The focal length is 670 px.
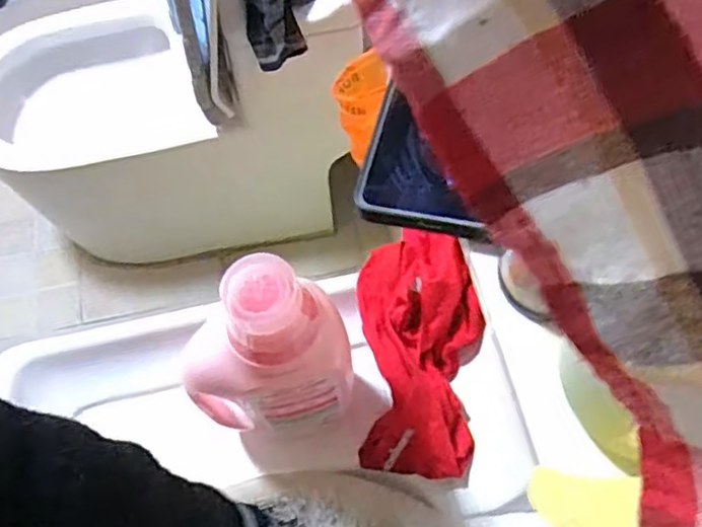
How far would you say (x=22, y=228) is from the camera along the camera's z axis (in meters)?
1.537

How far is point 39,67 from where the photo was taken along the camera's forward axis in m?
1.275

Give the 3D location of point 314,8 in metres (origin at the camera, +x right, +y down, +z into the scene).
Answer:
(-0.052, -0.367, 0.968)

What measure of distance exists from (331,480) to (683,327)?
0.501 meters

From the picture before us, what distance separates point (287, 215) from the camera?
1.433 metres

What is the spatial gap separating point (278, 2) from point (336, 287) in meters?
0.473

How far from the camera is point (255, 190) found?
52.15 inches

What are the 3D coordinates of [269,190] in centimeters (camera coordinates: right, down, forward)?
(-16.2, -14.6, 133.4)

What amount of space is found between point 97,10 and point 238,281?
107.9 cm

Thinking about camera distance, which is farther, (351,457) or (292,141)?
(292,141)

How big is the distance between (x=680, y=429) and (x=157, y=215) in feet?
4.134

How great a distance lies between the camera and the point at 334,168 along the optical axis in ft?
4.333

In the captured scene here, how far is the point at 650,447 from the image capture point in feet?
0.510

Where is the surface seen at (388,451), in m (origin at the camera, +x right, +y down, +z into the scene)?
(0.032, 0.160, 0.573)

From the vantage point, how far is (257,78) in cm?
106.1

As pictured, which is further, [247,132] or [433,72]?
[247,132]

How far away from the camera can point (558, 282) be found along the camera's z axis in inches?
5.32

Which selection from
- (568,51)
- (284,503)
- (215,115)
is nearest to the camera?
(568,51)

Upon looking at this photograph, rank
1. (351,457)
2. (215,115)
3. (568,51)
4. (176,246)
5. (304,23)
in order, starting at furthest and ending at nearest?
(176,246), (215,115), (304,23), (351,457), (568,51)

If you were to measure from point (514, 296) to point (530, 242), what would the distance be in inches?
7.35

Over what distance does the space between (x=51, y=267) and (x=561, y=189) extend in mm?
1517

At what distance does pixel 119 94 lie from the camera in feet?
4.420

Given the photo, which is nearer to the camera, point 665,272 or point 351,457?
point 665,272
